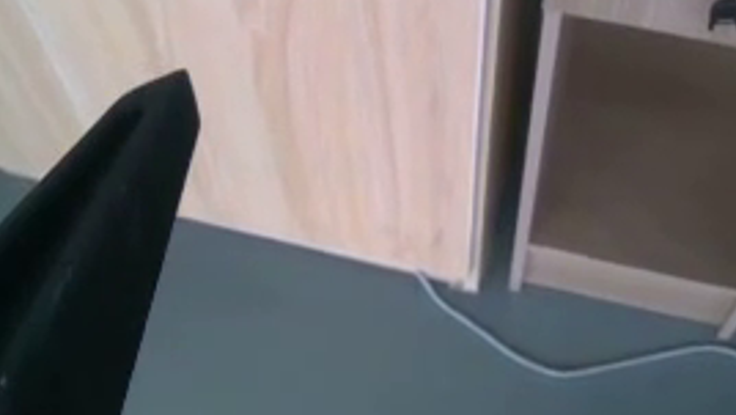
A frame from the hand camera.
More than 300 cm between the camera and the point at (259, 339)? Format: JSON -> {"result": false}
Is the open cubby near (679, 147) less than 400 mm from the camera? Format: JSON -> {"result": false}
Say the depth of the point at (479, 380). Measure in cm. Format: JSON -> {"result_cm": 108}
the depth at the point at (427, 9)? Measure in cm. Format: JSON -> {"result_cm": 68}
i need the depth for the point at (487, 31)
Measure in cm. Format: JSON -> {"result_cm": 69}
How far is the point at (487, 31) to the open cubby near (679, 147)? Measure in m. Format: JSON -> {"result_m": 0.48}
